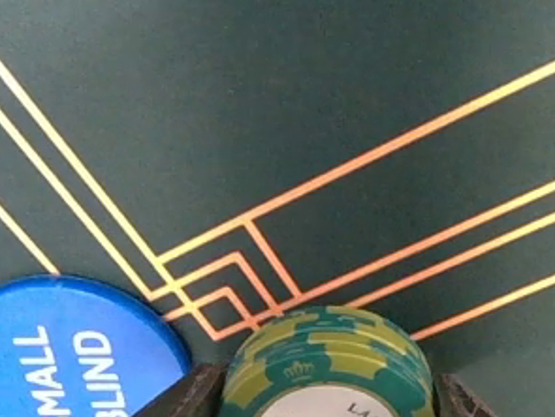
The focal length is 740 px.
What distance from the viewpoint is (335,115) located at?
128mm

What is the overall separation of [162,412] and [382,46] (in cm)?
6.8

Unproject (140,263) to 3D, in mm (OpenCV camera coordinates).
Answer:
(-26, 11, 145)

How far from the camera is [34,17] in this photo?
0.125 meters

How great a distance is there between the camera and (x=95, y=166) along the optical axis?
13.7 centimetres

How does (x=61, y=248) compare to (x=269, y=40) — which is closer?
(x=269, y=40)

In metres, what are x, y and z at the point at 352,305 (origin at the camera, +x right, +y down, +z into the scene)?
(0.015, 0.019, 0.146)

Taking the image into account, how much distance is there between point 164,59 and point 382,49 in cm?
3.5

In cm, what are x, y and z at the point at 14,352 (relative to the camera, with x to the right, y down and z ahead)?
(-5.4, 3.0, 15.4)

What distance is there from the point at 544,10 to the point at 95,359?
107mm

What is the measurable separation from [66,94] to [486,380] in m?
0.099

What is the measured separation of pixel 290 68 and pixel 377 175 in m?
0.024

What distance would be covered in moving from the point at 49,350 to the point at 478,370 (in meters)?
0.089

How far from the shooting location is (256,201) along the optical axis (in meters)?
0.137

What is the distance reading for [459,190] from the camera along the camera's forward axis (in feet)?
0.433

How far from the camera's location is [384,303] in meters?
0.145

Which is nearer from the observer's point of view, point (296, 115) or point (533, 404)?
point (296, 115)

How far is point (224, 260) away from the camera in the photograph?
0.471 feet

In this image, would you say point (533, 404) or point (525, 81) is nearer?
point (525, 81)

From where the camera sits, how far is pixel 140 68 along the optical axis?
0.128 m

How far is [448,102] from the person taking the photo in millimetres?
125
